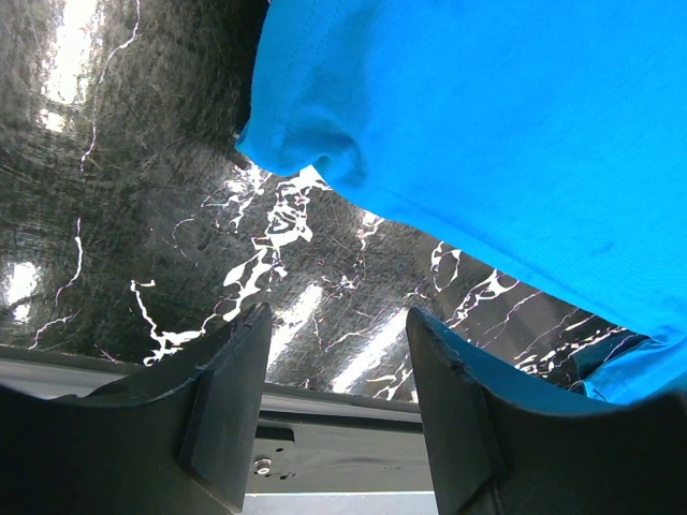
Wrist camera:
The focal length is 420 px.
If the gripper were to line up with the blue cloth near (x=513, y=129), would it shift left or right? Answer in a sentence.
With respect to the fingers, the blue cloth near (x=513, y=129) is located on the right.
Depth to the blue cloth near (x=513, y=129), please. In millimetres, please. Answer in a sentence.
In this image, the depth of the blue cloth near (x=513, y=129) is roughly 183 mm.
